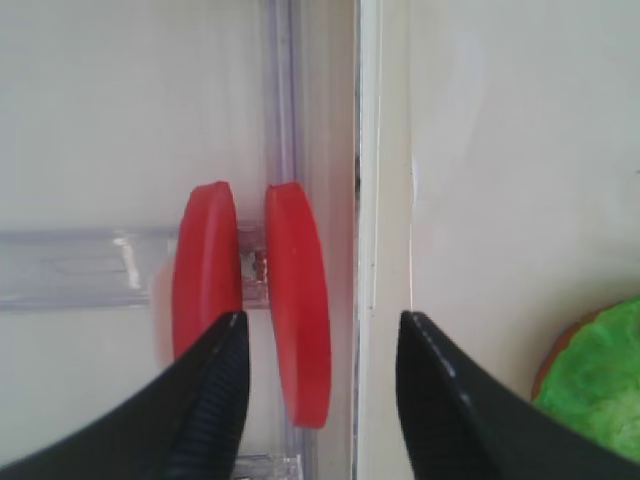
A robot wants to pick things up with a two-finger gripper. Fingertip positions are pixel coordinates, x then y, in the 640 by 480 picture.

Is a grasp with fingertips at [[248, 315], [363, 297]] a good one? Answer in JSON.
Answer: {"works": true}

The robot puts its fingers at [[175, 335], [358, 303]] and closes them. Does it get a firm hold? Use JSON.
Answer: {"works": false, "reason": "blocked"}

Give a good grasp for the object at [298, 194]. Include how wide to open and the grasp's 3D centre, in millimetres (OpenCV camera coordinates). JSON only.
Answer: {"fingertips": [[244, 298], [361, 281]], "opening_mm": 38, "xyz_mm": [-6, 23, 155]}

